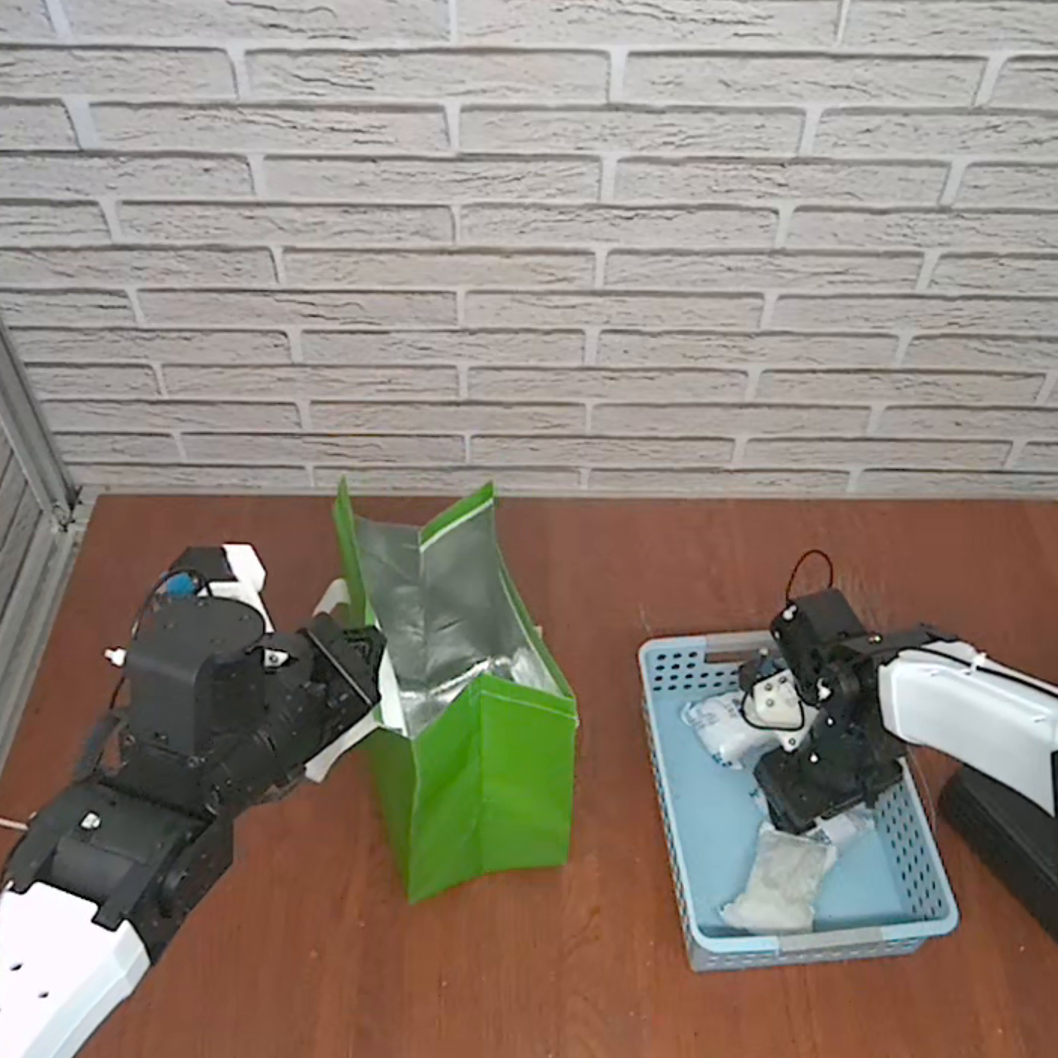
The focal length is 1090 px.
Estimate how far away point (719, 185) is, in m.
0.98
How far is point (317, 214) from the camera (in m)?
1.00
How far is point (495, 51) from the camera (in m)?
0.89
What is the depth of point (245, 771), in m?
0.59
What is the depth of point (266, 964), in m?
0.90
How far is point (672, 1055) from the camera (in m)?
0.86
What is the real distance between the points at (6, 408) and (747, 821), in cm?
85.3
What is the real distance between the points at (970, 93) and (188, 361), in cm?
77.5
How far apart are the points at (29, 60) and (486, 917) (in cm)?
80.6
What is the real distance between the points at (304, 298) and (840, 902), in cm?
75.0
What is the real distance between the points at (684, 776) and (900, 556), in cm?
39.5
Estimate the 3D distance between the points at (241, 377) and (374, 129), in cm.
32.1
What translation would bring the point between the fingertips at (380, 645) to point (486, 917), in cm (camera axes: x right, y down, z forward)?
6.6, 24.0, 18.6
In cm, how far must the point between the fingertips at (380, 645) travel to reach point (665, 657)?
34.7
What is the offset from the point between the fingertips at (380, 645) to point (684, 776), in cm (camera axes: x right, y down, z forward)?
24.4, 12.8, 24.4
